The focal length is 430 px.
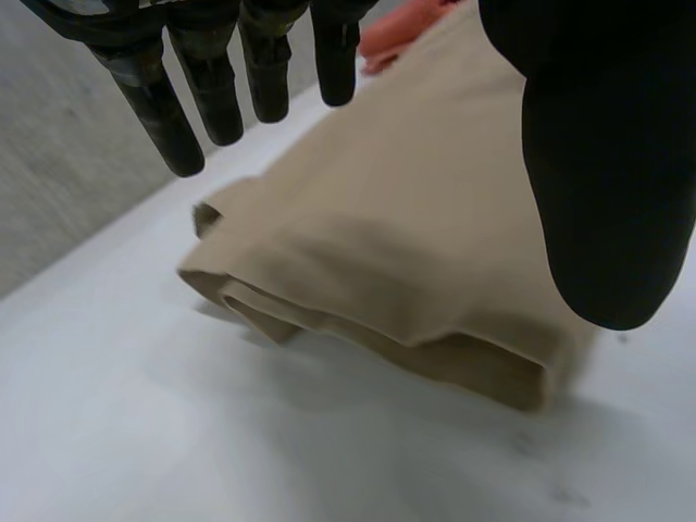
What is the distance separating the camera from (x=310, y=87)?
0.849 m

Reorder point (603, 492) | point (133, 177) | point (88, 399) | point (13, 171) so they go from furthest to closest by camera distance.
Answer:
point (133, 177) > point (13, 171) > point (88, 399) > point (603, 492)

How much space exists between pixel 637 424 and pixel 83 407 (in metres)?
0.288

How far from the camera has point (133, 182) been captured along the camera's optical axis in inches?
25.86

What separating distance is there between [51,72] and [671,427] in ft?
2.432

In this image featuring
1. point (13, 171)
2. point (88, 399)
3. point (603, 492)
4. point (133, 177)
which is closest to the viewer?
point (603, 492)

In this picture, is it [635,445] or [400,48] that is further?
[400,48]

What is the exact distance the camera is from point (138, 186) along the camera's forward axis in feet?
2.174

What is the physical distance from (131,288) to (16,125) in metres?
0.371

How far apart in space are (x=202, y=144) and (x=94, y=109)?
164 millimetres

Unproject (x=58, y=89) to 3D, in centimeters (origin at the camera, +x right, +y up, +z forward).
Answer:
(-39.8, 24.0, 57.9)

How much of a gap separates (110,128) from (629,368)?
0.694 meters

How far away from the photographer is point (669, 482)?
152 millimetres

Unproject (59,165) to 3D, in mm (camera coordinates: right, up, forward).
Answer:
(-404, 138, 589)

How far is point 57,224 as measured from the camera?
59.5 cm

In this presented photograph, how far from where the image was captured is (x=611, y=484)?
0.157 m

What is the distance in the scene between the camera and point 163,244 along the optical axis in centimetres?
42.9

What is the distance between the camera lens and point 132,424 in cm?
22.9

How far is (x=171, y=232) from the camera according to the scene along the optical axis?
1.470ft

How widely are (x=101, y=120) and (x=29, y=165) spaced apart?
4.53 inches

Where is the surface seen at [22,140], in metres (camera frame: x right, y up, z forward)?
(-0.431, 0.164, 0.558)

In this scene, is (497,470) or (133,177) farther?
(133,177)

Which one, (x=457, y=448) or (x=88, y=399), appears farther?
(x=88, y=399)
